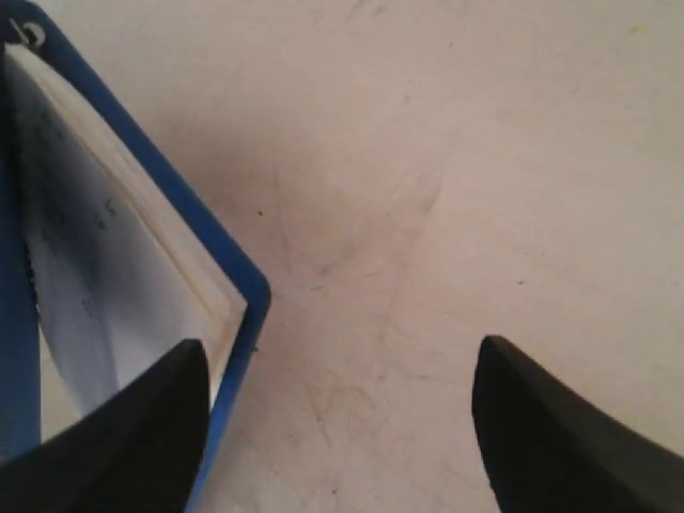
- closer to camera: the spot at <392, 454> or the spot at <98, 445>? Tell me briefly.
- The spot at <98, 445>.
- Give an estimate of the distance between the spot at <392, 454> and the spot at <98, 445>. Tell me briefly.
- About 13.4 cm, straight-line.
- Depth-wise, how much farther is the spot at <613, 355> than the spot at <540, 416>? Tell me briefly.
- 7.5 cm farther.
